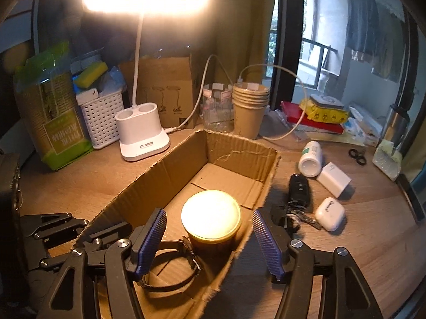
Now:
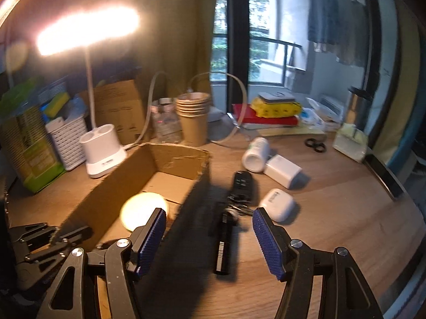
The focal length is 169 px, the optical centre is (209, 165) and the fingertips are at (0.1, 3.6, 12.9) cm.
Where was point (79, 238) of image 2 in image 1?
[116, 238]
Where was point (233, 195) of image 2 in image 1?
[292, 200]
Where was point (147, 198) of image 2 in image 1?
[215, 197]
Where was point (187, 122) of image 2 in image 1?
[242, 113]
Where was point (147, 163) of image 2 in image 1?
[199, 153]
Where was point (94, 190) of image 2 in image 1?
[138, 179]
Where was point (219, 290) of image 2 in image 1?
[274, 299]
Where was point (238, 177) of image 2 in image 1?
[296, 180]
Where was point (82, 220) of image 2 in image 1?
[121, 216]
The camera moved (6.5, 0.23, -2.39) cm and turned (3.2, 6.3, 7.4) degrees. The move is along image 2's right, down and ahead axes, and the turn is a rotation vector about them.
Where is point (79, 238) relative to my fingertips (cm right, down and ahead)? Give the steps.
Match in image 1: (116, 238)
Lens distortion: too large to triangulate
Depth by eye ≈ 15.3 cm
Right of the camera ≈ -16.6 cm
Down from the camera ≈ 9.3 cm
Offset = (right, down, depth) − fingertips = (-16.6, 9.3, 15.3) − (0.1, 3.6, 12.9) = (-16.7, 5.7, 2.4) cm
Would the fingertips close on that exact spot? no
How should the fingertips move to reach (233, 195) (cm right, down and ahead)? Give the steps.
Match in image 1: (292, 200)
Lens distortion: too large to triangulate
Depth by eye ≈ 24.8 cm
Right of the camera = (x − centre x) × depth ÷ focal length = (233 − 209) × 24.8 ÷ 169 = 3.5 cm
Down from the camera = (y − centre y) × depth ÷ focal length = (195 − 165) × 24.8 ÷ 169 = 4.4 cm
Offset = (right, down, depth) − fingertips = (3.5, 4.4, 24.8) − (0.1, 3.6, 12.9) = (3.4, 0.8, 11.9) cm
Would the fingertips close on that exact spot? no
